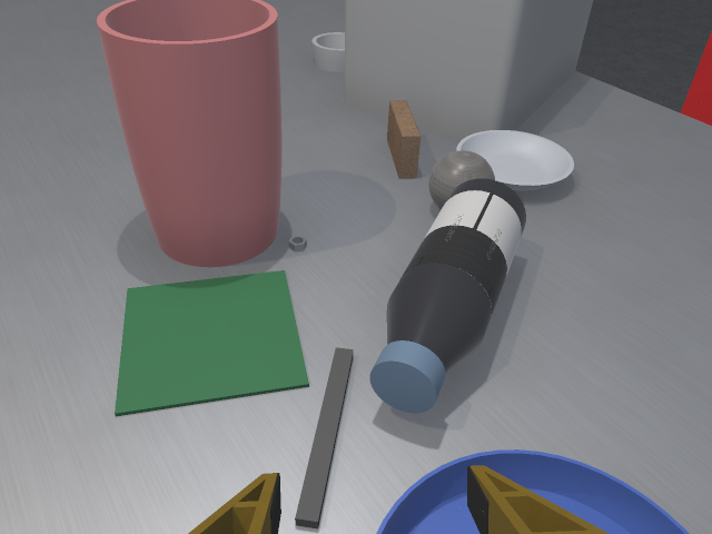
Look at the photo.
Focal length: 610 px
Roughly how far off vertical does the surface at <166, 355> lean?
Approximately 90°.
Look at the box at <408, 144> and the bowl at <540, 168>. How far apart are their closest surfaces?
Approximately 2.9cm.
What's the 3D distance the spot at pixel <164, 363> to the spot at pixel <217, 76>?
Approximately 13.8cm.
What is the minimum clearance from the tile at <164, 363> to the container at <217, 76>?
Approximately 1.2cm.
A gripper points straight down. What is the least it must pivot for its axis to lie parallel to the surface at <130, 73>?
Approximately 0°.
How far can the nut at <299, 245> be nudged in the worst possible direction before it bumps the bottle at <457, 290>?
Approximately 7.4cm.
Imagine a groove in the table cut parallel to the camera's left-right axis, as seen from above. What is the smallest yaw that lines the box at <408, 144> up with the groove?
Approximately 84°.
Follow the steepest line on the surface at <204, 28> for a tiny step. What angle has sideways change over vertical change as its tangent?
Approximately 0°.
